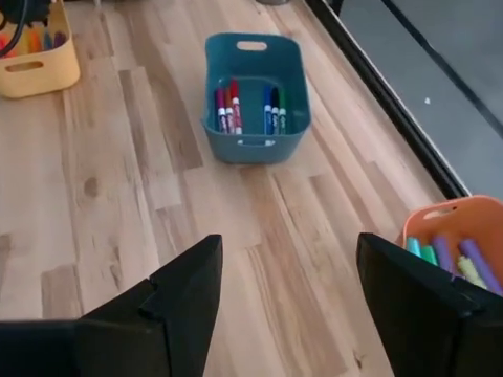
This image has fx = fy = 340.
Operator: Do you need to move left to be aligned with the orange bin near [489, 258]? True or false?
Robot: false
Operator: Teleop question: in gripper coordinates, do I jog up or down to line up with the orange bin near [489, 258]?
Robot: down
